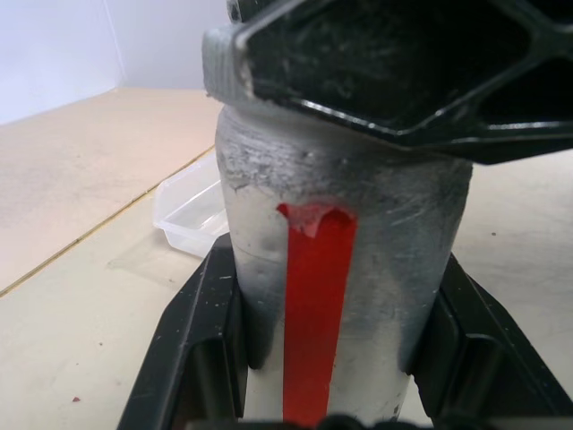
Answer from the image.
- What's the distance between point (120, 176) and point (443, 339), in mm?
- It comes to 368 mm.
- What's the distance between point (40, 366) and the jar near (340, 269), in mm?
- It comes to 185 mm.
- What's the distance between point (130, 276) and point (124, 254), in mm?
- It comes to 27 mm.
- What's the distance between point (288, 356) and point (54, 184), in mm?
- It comes to 381 mm.
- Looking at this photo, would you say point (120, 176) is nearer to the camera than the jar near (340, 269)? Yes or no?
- No.
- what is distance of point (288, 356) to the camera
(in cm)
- Around 6.6 cm.
